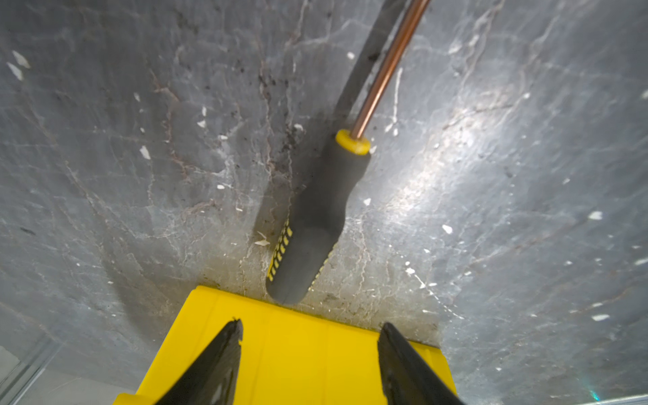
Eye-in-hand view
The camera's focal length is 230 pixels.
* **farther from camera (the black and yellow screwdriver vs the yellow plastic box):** The yellow plastic box.
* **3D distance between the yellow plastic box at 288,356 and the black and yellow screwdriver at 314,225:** 4 in.
